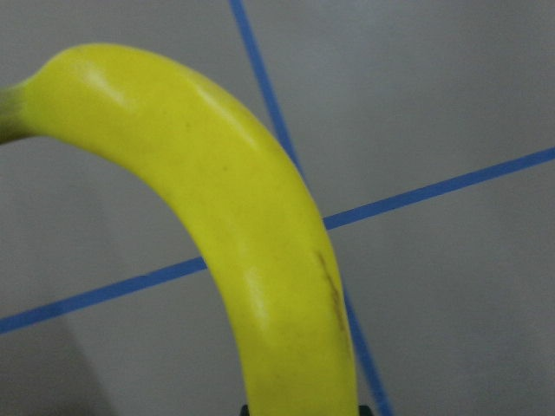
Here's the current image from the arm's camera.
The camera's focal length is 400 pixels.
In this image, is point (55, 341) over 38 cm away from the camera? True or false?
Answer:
false
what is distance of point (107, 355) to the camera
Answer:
28.7 cm
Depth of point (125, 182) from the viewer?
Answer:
30.5 cm
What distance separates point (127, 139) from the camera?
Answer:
10.7 cm
